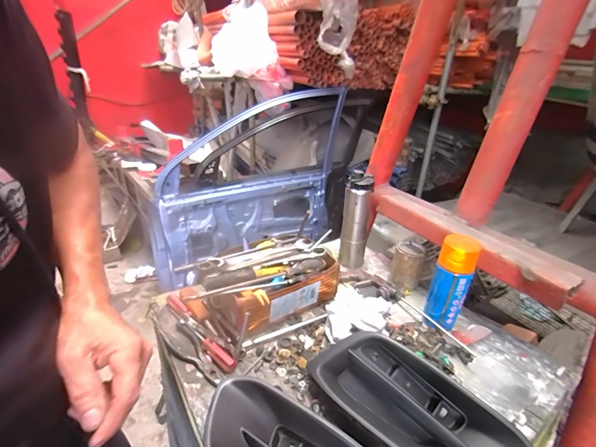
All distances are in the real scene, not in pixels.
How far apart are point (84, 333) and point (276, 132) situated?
212.0 cm

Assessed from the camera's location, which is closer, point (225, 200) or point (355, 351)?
point (355, 351)

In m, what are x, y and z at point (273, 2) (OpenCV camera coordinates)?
(-0.130, -1.179, 1.661)

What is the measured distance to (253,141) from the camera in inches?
95.08

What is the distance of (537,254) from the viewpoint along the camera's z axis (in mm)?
598

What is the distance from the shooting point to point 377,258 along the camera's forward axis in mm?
872

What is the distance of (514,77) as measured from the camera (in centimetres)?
61.7

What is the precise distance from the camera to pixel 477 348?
606 millimetres

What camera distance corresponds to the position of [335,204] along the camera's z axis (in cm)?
197.2

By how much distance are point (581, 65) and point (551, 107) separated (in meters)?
0.26

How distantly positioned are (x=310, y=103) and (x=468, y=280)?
1.40 metres

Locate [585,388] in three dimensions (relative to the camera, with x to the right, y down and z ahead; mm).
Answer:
(538, 309, 582)

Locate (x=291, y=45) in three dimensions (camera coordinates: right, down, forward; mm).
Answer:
(-36, -945, 1650)

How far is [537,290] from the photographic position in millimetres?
536

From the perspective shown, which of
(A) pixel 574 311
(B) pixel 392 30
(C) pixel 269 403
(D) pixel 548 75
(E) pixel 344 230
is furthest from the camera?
(B) pixel 392 30

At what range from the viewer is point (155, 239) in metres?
1.55

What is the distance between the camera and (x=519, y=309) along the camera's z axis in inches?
43.73

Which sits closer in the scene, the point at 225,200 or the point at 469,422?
the point at 469,422

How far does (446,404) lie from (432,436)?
4.8 centimetres

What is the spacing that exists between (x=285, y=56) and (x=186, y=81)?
63.3 centimetres

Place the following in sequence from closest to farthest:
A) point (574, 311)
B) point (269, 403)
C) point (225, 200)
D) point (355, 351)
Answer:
point (269, 403) < point (355, 351) < point (574, 311) < point (225, 200)

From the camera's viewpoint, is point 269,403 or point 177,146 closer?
point 269,403

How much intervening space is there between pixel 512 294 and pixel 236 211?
1.23 meters
